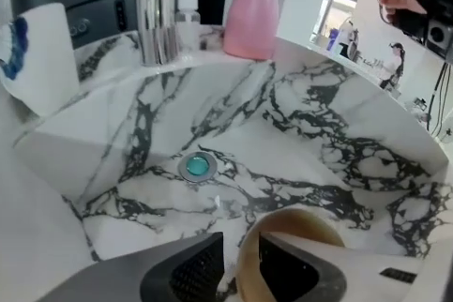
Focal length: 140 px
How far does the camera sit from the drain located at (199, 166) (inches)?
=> 8.6in
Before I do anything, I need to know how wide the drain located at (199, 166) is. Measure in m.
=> 0.059m
